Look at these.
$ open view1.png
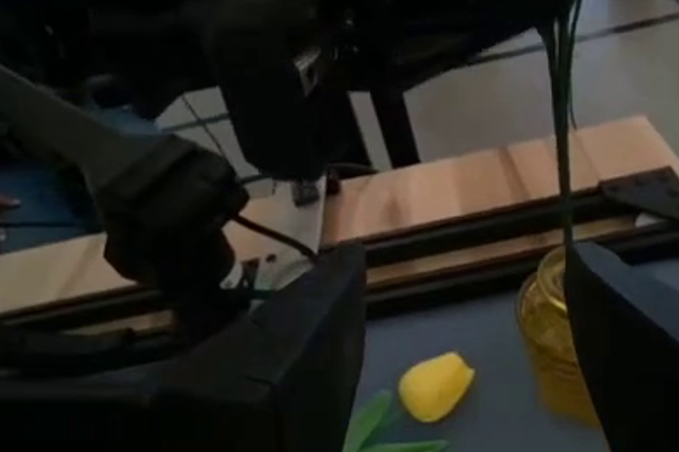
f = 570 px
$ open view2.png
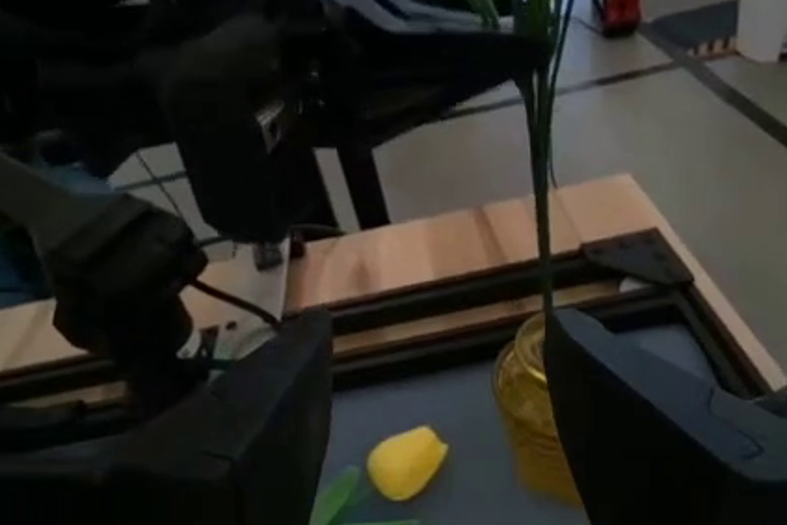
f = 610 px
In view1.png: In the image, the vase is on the right.
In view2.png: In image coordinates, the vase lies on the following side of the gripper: right.
